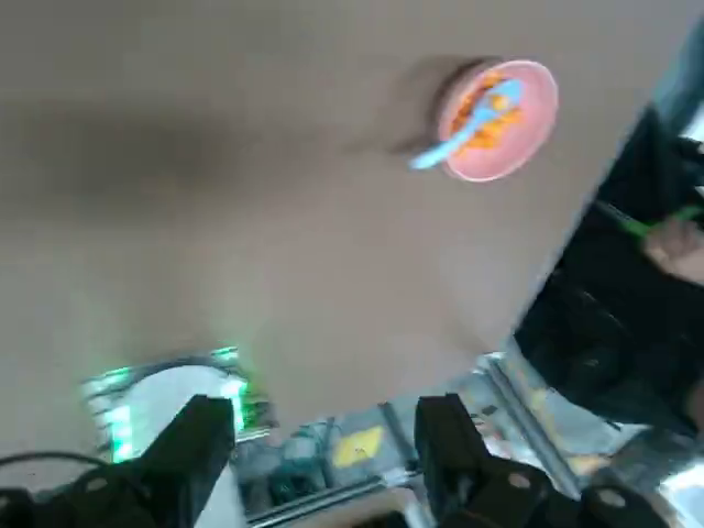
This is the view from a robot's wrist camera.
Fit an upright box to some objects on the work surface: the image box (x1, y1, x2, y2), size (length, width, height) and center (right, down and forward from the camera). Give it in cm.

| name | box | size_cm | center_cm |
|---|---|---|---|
| pink bowl | [438, 61, 559, 182] | [14.0, 12.8, 5.9] | [14.7, -16.4, 47.5] |

